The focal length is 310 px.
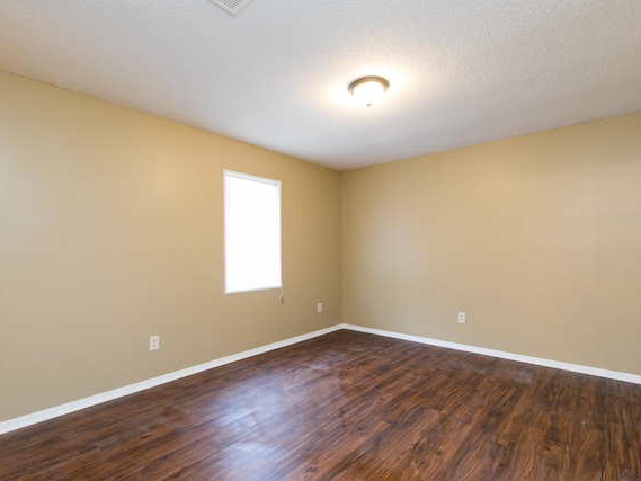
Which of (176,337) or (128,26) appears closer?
(128,26)

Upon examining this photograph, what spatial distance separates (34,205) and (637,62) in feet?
14.2

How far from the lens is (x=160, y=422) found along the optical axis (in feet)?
7.29

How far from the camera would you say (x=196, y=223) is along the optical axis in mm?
3228

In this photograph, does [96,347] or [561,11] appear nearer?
[561,11]

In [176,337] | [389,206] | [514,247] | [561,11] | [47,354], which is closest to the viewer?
[561,11]

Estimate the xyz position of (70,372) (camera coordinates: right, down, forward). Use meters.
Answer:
(-1.94, 1.02, 2.37)

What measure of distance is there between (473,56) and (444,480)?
2.54m

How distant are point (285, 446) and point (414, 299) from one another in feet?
9.31

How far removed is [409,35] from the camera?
6.12ft

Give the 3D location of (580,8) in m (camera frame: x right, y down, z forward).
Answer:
(1.35, -1.21, 1.68)

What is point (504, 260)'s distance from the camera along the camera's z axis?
3673mm

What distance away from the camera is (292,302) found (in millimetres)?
4216

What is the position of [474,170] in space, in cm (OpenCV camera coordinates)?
(187, -85, 388)

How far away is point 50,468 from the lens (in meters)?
1.74

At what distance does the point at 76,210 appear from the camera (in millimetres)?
2435

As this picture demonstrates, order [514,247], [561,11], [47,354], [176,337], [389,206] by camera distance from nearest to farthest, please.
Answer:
1. [561,11]
2. [47,354]
3. [176,337]
4. [514,247]
5. [389,206]

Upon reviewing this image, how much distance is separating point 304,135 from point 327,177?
1.40m

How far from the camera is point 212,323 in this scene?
332 cm

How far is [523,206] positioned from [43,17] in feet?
14.0

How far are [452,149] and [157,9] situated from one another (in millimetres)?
3488

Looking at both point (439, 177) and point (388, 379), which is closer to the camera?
point (388, 379)

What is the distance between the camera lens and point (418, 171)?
433cm
